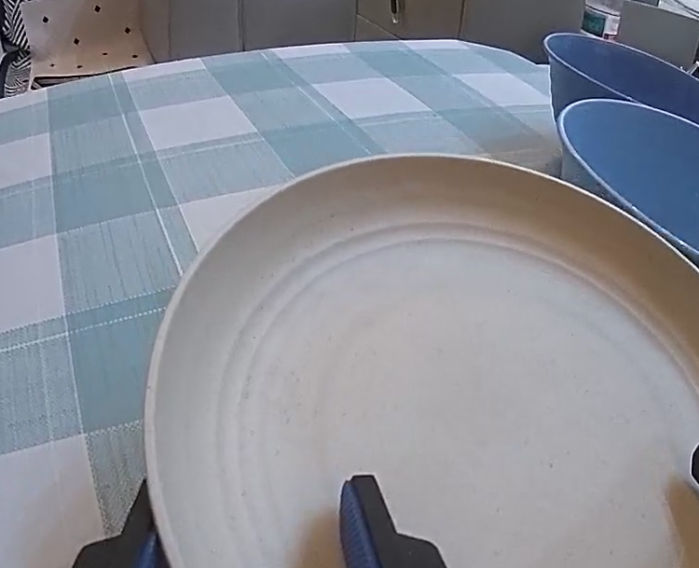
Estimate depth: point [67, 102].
44.2 centimeters
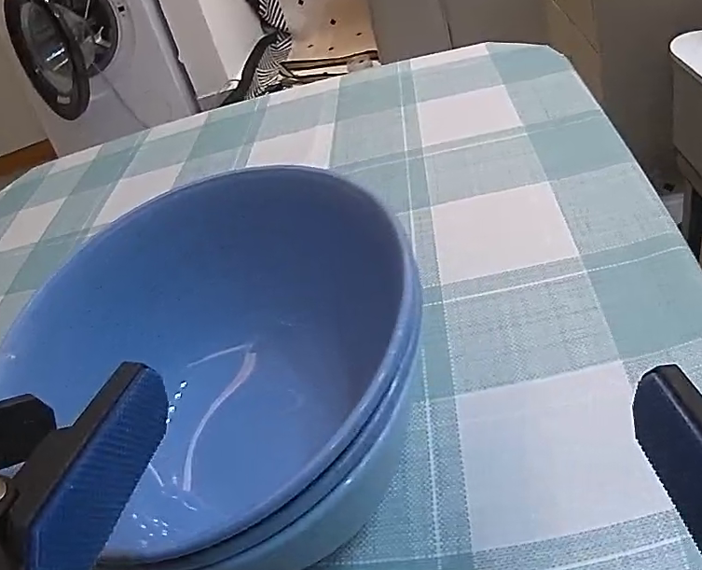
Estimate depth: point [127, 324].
24.4 centimeters
